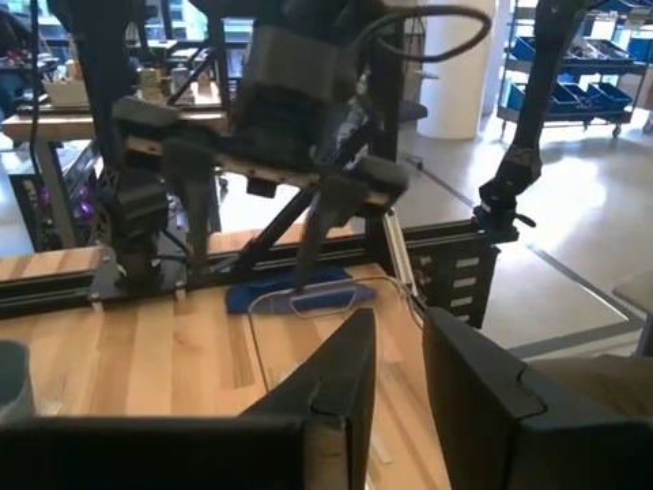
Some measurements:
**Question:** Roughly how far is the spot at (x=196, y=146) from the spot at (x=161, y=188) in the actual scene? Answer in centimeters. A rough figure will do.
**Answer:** 36 centimeters

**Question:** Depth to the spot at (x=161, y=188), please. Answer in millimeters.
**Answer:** 592 millimeters

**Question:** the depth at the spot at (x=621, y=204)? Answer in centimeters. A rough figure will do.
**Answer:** 313 centimeters

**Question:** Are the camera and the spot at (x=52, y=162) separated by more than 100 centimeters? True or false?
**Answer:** true

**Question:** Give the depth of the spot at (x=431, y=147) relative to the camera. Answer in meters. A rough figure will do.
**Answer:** 4.21 meters

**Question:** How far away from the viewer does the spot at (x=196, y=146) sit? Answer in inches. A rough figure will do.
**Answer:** 10 inches

